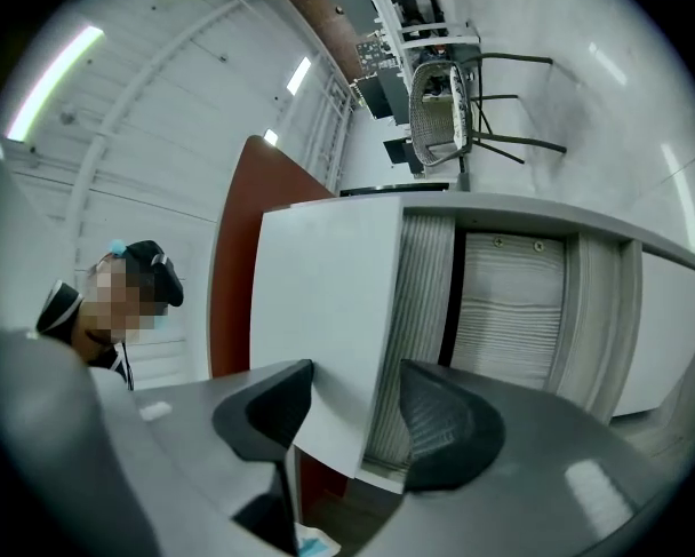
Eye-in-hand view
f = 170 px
Input: What's the distance to the white panel at x=321, y=291 from the camera position in mm? A rough figure will do.
Output: 112 mm
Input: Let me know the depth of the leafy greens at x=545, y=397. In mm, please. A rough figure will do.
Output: no leafy greens in view
Input: Give me the depth of the point at x=444, y=148. In mm, please. A rough figure will do.
Output: 2468 mm
